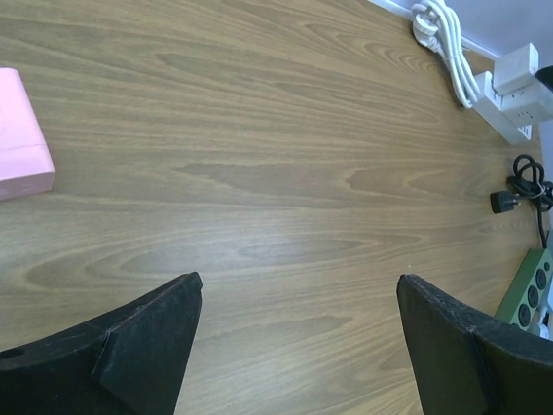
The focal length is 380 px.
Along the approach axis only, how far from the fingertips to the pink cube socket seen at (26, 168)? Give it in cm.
7.7 cm
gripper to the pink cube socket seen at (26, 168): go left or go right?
Left
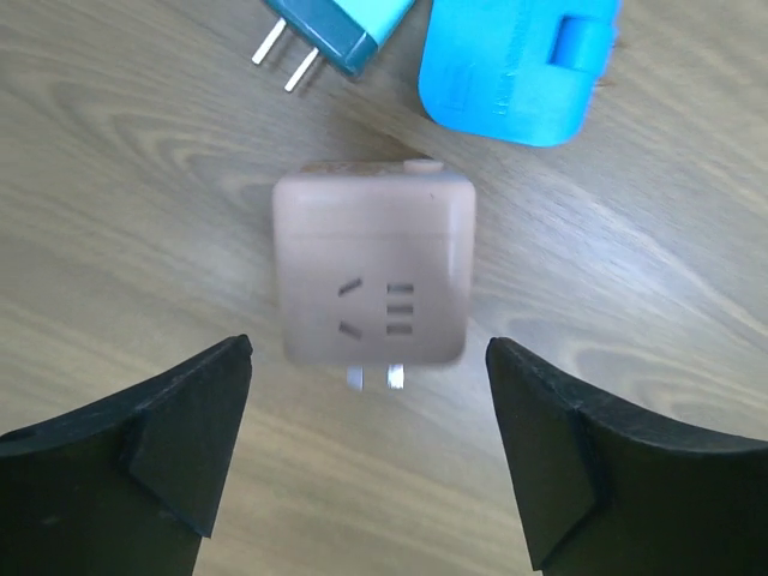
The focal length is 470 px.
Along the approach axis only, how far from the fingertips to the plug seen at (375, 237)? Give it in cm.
1.1 cm
